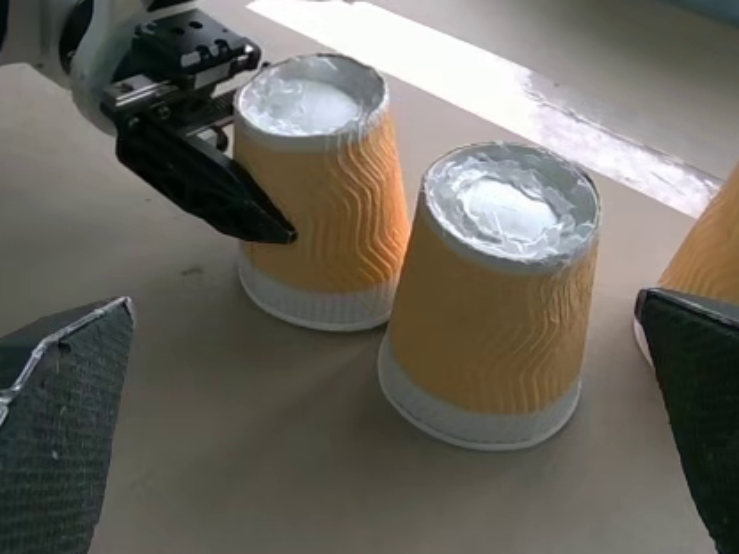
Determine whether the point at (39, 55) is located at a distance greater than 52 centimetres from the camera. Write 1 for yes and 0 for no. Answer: 0
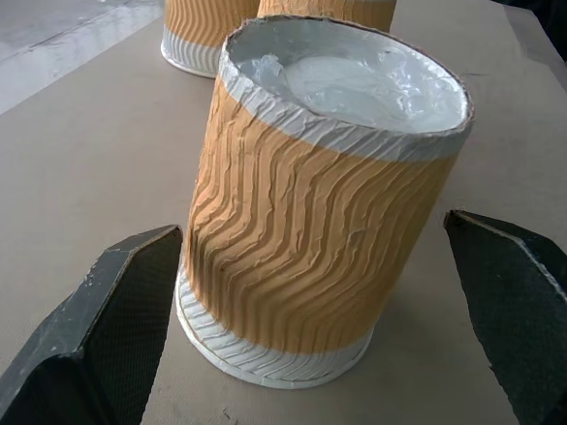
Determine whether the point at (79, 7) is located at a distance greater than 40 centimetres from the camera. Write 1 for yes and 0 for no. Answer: 0
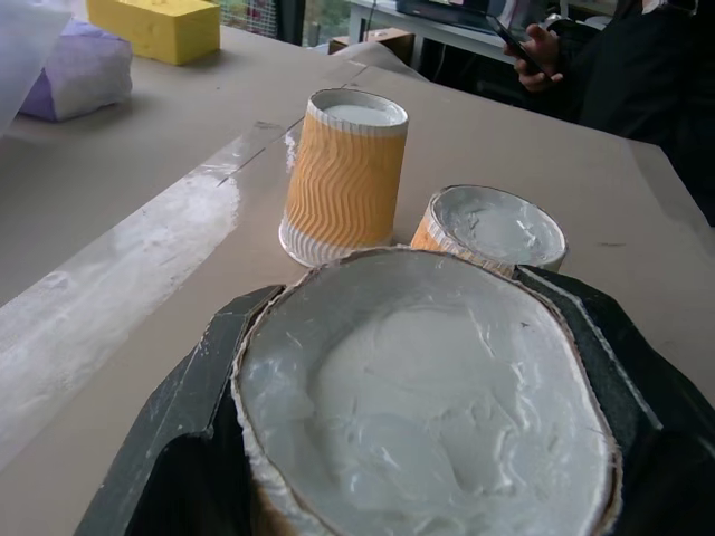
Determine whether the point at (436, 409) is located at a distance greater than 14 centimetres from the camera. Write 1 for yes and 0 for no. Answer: 0
